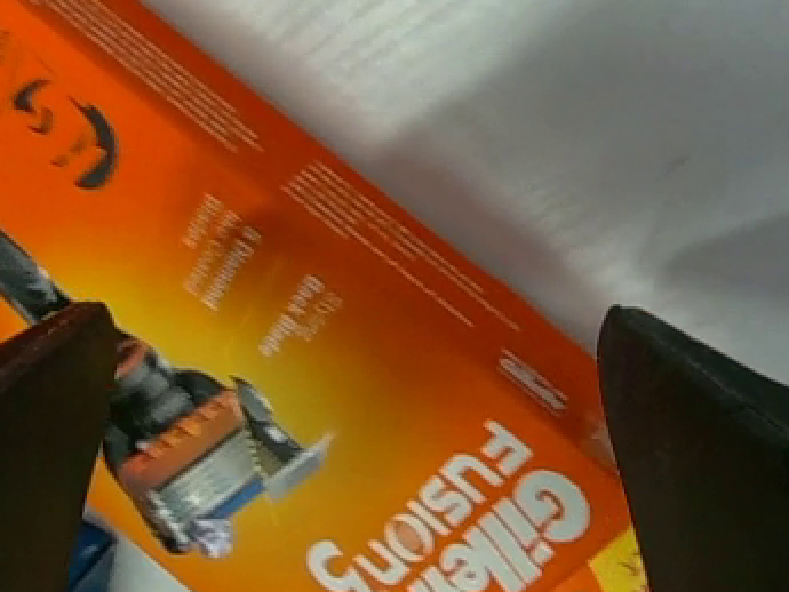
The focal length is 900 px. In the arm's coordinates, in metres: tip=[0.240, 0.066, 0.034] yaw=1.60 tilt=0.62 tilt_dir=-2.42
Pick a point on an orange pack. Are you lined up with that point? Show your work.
Orange pack: pixel (353, 442)
Spot straight below the gripper: (359, 288)
Offset right in the image ~ -0.001 m
Offset up in the image ~ -0.033 m
Image right, in the arm's axes = (cos(yaw), sin(yaw)) = (cos(1.60), sin(1.60)) = (-0.029, 1.000)
Image up, in the arm's axes = (-sin(yaw), cos(yaw)) = (-1.000, -0.029)
Move = offset right * image right + offset up * image up = -0.001 * (-0.029, 1.000) + (-0.033) * (-1.000, -0.029) = (0.033, 0.000) m
New position = tip + move = (0.240, 0.066) + (0.033, 0.000) = (0.273, 0.066) m
Length of the move = sqrt(0.033**2 + 0.000**2) = 0.033 m
Lined up (within 0.02 m)? 0.033 >= 0.02, so no
